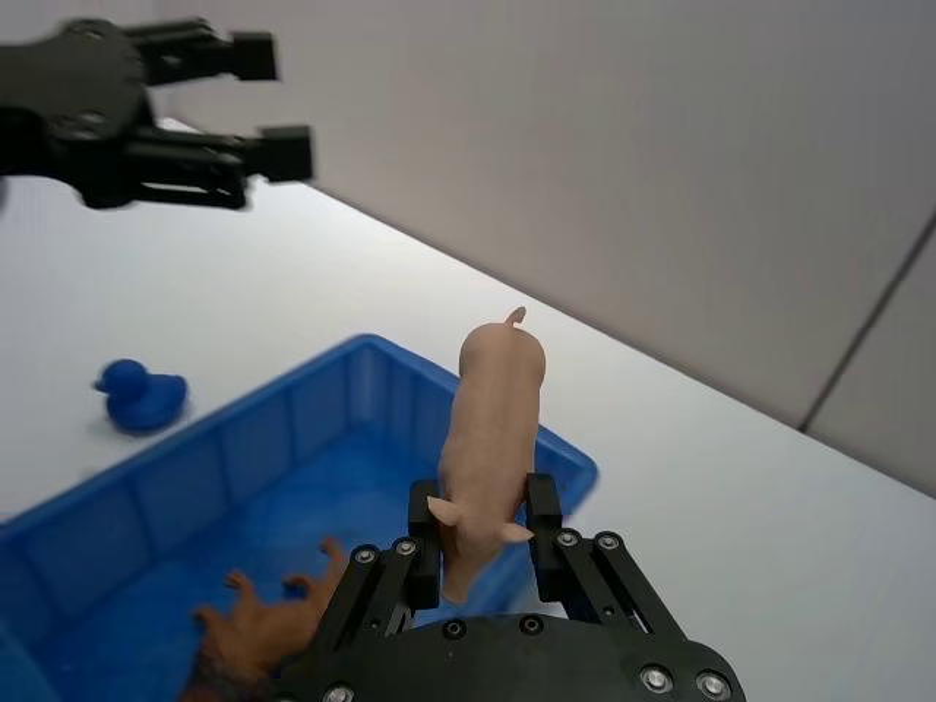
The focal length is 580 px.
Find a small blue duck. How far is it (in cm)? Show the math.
Pixel: (141, 397)
Edge pixels: (127, 434), (148, 370)
Size in the image = sqrt((148 - 127)**2 + (434 - 370)**2) = 67 px
Physical size ~ 4.5 cm
Distance from the camera = focal length * physical size / size in the image = 580 * 4.5 / 67 = 39.0 cm
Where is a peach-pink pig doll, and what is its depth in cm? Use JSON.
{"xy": [493, 424], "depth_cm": 17.3}
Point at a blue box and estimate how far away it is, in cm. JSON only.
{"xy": [353, 353], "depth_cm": 36.6}
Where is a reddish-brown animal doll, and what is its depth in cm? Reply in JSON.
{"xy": [271, 622], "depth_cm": 25.1}
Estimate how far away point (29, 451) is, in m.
0.364
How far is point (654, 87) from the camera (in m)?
0.451
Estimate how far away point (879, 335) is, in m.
0.418
